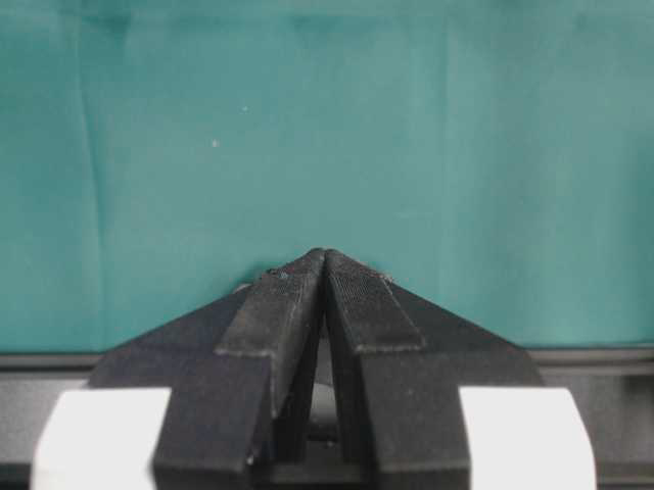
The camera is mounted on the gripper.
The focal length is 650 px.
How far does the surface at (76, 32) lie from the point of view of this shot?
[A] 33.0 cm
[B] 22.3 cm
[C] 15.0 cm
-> A
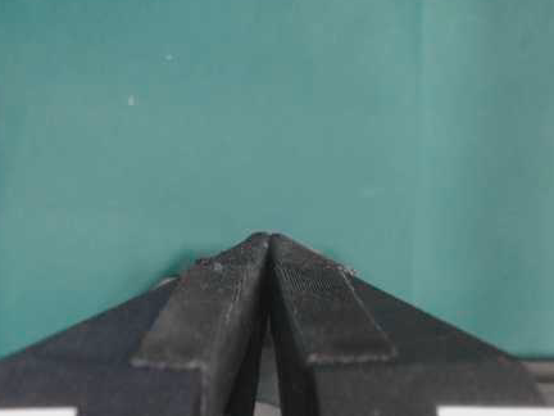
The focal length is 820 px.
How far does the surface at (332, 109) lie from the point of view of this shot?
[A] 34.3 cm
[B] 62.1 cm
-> A
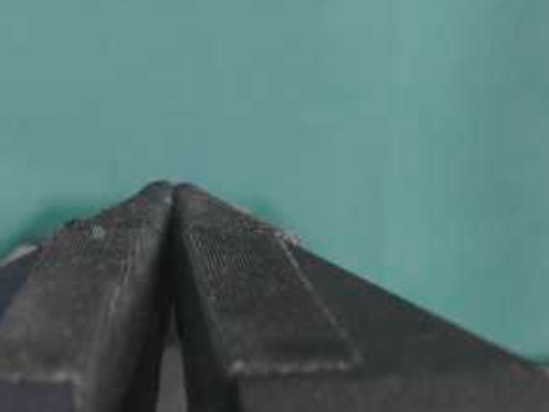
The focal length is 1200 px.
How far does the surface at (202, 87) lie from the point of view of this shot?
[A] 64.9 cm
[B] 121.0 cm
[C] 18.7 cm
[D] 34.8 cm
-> D
